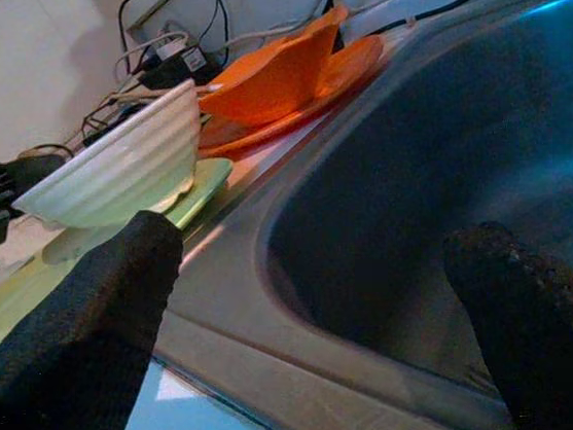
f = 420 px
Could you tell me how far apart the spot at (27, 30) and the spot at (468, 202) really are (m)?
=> 0.809 metres.
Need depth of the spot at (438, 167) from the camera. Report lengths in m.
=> 0.378 metres.
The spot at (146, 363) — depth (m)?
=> 0.079 metres.
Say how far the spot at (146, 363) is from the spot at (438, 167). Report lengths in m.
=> 0.349 metres.
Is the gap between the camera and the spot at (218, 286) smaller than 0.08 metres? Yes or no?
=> No.
